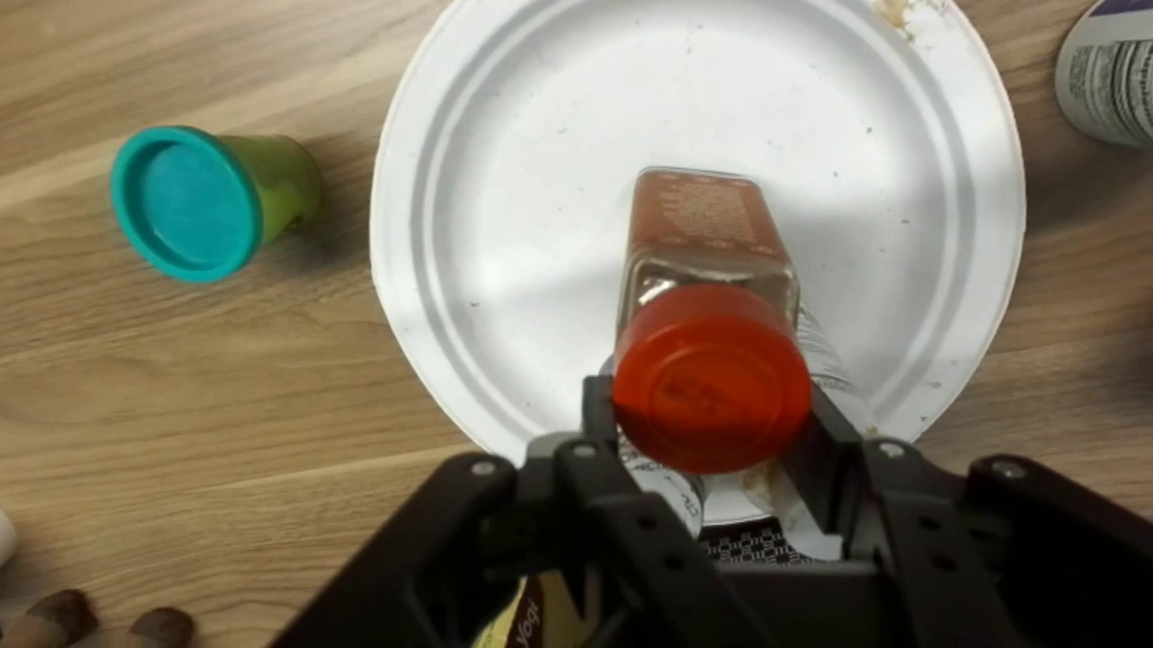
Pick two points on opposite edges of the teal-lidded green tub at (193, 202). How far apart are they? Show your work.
Physical size ≈ 4.9 cm
Opposite edges: (207, 282), (221, 136)
Size in the image = √((221 − 207)² + (282 − 136)²) = 147 px
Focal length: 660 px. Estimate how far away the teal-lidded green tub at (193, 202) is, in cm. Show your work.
Distance = focal length × physical size ÷ size in the image = 660 × 4.9 ÷ 147 = 22.0 cm
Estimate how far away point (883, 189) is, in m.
0.224
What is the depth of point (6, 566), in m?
0.384
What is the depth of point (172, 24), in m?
0.251
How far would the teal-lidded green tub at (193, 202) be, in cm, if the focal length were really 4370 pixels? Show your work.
Distance = focal length × physical size ÷ size in the image = 4370 × 4.9 ÷ 147 = 145.7 cm
